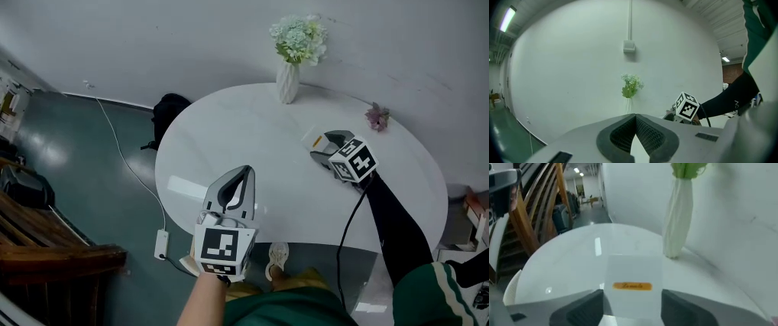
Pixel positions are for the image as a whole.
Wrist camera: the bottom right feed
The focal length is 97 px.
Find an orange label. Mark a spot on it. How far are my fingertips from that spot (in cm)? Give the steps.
Where the fingertips would meet: at (627, 287), depth ≈ 10.7 cm
Orange label: at (632, 285), depth ≈ 9.8 cm
Forward = object depth − fingertip depth = 9.8 − 10.7 = -0.9 cm
Right of the fingertips ≈ 0.6 cm
Down from the fingertips ≈ -0.7 cm
Distance = √(forward² + right² + down²) = √((-0.9)² + 0.6² + (-0.7)²) = 1.3 cm
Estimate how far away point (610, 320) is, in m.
0.145
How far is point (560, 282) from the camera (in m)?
0.214
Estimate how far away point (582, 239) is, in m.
0.404
